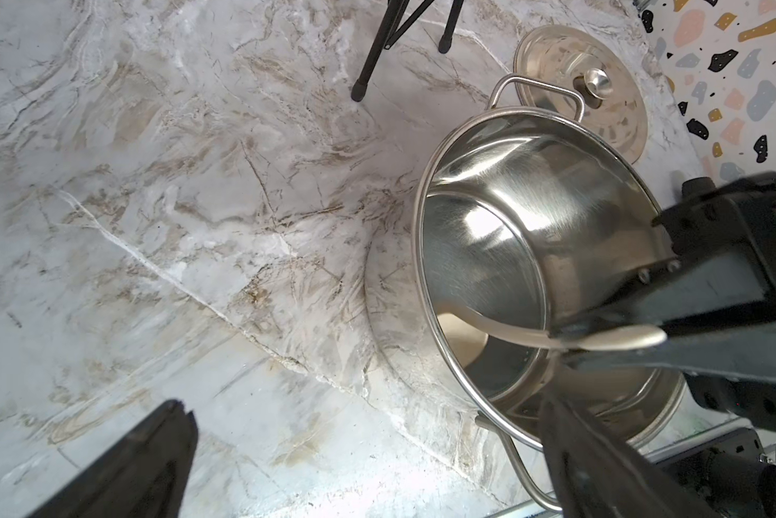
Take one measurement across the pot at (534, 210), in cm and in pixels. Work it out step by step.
Physical size: about 29.0 cm
Edges: (440, 403), (645, 186)
Size in the image = sqrt((645 - 440)^2 + (403 - 186)^2) = 299 px
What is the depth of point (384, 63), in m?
0.506
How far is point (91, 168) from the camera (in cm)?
36.1
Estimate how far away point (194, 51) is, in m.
0.431
